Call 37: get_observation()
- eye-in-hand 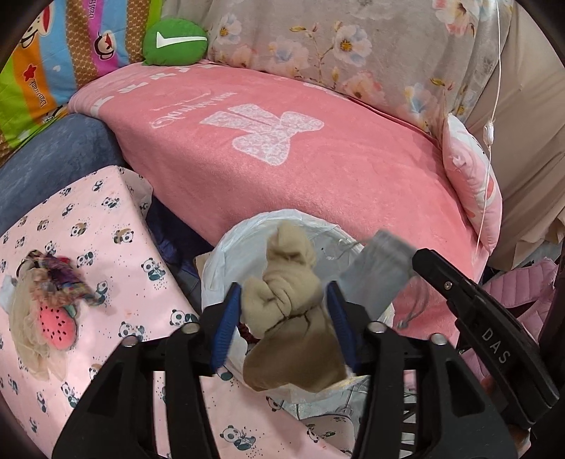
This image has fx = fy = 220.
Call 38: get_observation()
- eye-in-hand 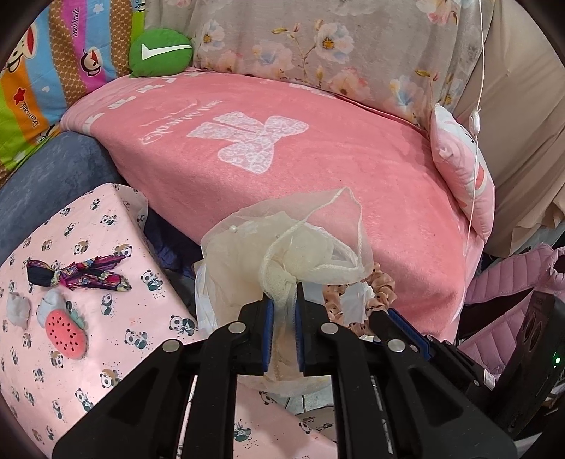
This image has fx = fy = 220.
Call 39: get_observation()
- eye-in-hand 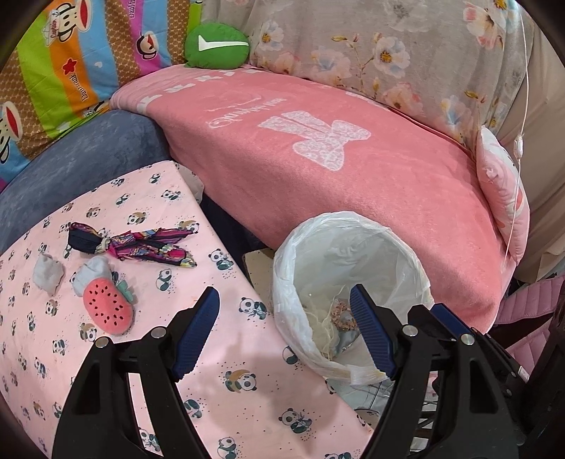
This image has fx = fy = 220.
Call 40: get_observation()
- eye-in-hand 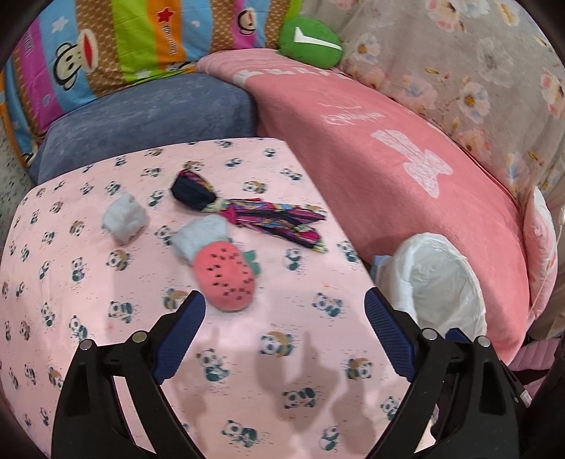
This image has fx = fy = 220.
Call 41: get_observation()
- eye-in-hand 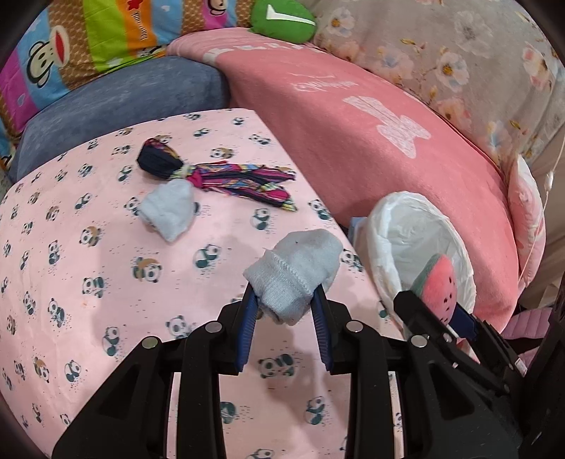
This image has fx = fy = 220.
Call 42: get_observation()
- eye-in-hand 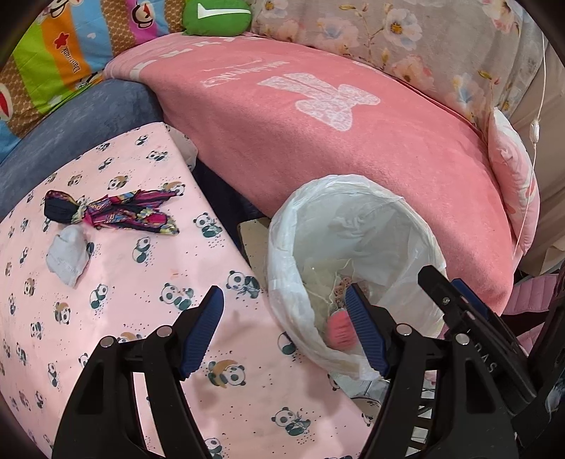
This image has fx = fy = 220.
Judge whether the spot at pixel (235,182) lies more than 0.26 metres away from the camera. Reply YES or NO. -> YES
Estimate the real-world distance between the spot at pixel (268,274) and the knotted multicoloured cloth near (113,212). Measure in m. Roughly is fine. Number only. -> 0.20
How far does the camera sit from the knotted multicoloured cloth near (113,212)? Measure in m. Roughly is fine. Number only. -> 0.20
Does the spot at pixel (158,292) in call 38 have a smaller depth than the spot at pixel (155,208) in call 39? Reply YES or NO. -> YES
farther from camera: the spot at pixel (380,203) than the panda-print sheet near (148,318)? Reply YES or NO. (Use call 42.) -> YES
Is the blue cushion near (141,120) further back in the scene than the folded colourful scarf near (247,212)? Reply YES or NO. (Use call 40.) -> YES
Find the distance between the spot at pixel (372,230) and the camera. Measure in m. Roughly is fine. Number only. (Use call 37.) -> 0.33
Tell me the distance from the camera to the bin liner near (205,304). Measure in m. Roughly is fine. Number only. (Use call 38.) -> 0.24
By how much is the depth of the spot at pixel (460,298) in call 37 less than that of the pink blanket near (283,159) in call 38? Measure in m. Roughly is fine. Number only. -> 0.34
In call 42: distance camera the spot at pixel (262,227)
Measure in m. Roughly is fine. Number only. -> 0.53
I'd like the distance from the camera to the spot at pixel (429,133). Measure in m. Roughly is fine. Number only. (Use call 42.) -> 0.41
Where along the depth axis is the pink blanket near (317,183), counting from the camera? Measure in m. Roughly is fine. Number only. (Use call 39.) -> 0.38
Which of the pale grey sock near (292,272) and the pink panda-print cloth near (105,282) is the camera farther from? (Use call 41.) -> pink panda-print cloth
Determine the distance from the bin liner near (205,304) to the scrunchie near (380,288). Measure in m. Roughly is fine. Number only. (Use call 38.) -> 0.20
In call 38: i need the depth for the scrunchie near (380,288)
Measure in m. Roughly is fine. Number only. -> 0.17
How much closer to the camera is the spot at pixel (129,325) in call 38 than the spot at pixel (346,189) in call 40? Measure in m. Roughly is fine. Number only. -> 0.27
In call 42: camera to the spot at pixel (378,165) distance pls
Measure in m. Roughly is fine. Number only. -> 0.30
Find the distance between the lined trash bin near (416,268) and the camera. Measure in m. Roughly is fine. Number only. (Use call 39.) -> 0.31
